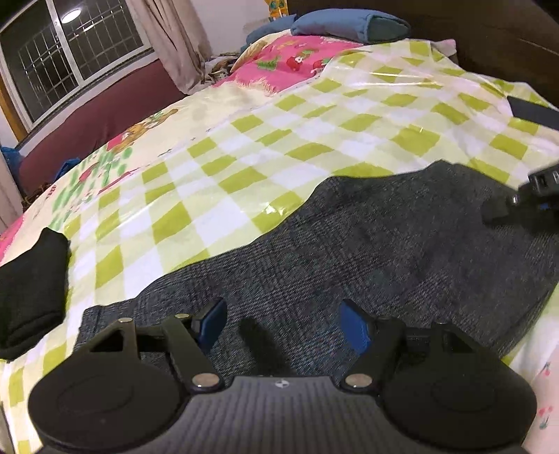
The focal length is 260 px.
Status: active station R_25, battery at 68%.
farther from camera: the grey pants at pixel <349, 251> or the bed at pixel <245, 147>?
bed
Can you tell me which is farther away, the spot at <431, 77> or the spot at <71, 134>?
spot at <71, 134>
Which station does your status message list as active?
The active station is R_25.
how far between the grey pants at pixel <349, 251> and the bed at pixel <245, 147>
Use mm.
327
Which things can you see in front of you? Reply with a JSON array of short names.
["dark grey garment", "green and white checked bed cover", "black gripper", "blue pillow", "pink floral fabric", "black cloth", "window", "curtain"]
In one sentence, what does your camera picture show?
It shows a dark grey piece of clothing lying on a checked bed, with black and blue gripper parts in the foreground.
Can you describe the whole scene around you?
A dark grey garment is spread out on a bed with a green and white checked cover, and black grippers with blue parts show at the near edge. Pink floral fabric and a blue pillow are toward the far end of the bed. A window with bars and a light curtain are in the background on the left.
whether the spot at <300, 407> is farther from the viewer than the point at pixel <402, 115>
no
